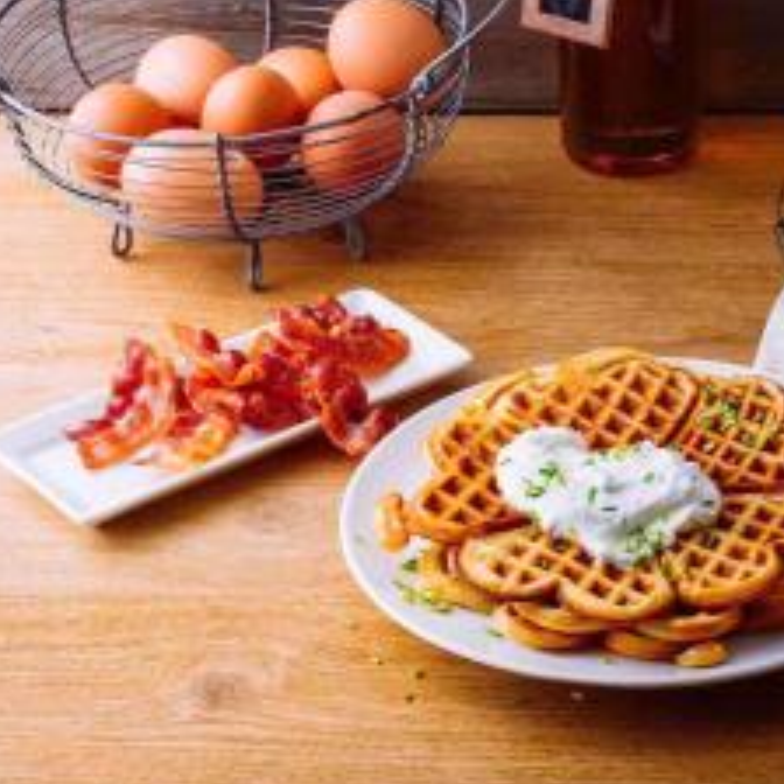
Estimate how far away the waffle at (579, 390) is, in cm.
166.9
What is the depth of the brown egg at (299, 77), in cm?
197.9
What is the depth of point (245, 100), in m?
1.909
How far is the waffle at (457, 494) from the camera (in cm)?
157.4
